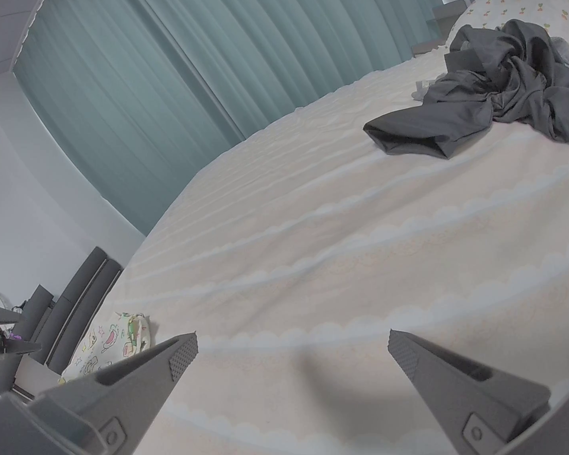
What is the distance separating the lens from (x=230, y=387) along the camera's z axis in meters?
0.142

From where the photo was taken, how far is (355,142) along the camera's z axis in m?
0.340

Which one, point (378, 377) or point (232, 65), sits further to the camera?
point (232, 65)

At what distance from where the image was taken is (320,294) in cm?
16.7

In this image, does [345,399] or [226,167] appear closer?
[345,399]

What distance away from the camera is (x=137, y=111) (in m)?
1.267

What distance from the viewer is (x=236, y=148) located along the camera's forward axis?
110.8 cm

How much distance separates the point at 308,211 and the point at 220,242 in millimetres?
171

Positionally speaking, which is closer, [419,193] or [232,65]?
[419,193]

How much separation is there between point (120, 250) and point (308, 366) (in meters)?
2.427

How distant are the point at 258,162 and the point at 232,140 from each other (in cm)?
100.5

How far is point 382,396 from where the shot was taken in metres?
0.089

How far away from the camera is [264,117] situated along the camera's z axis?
1306mm

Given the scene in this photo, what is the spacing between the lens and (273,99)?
4.012 feet

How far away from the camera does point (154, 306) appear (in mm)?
319

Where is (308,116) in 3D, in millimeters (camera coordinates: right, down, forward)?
(89, -421, 723)

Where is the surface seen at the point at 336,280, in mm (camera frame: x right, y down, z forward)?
(44, 45, 168)

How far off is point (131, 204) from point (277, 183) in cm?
215.8

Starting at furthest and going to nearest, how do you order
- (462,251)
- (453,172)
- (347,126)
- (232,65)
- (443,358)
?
(232,65)
(347,126)
(453,172)
(462,251)
(443,358)

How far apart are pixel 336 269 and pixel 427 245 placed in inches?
3.11

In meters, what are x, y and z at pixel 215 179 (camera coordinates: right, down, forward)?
(-0.281, -0.196, 0.800)

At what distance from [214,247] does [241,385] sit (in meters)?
0.242

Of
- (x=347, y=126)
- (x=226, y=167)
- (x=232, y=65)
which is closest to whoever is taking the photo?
(x=347, y=126)
